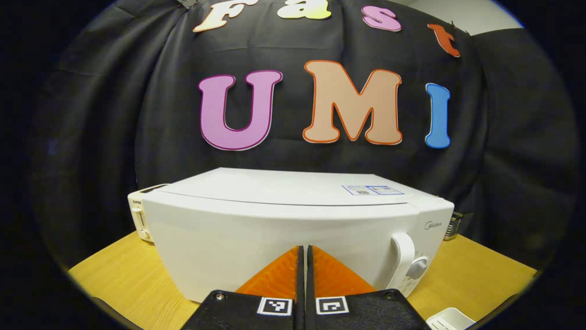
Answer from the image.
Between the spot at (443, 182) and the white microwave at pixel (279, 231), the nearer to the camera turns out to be the white microwave at pixel (279, 231).
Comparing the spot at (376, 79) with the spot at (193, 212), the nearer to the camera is the spot at (193, 212).
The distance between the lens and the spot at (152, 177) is 22 inches.
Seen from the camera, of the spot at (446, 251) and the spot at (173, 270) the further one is the spot at (446, 251).
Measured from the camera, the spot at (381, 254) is 7 inches away.
